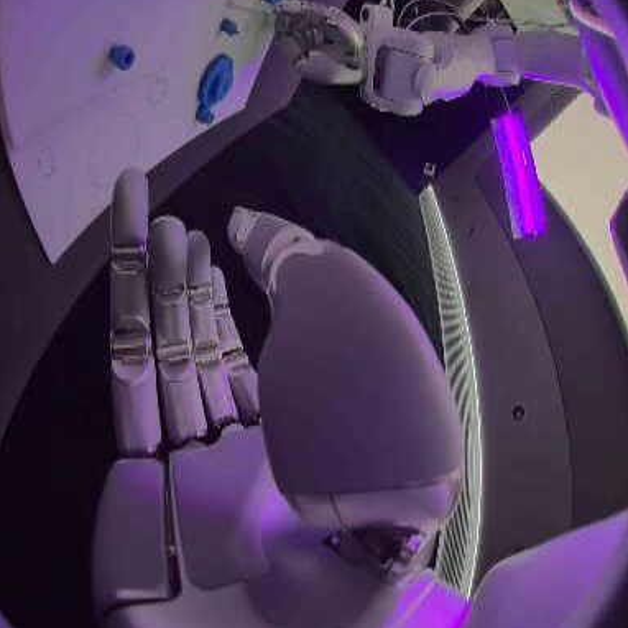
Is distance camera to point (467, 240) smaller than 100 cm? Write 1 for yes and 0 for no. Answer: 0
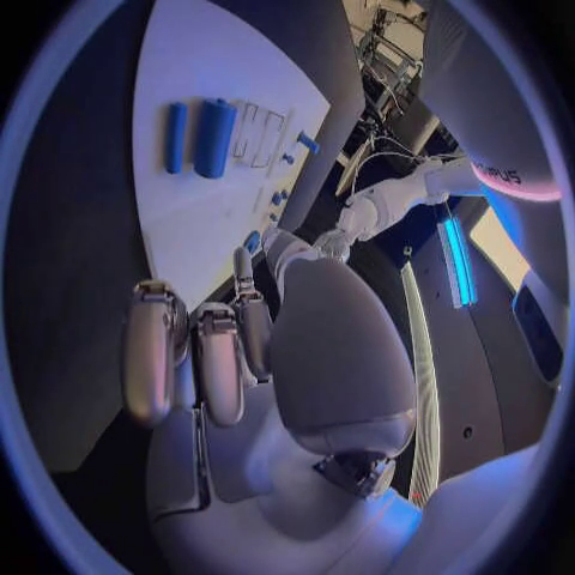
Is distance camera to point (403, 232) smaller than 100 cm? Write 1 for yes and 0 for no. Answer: 0
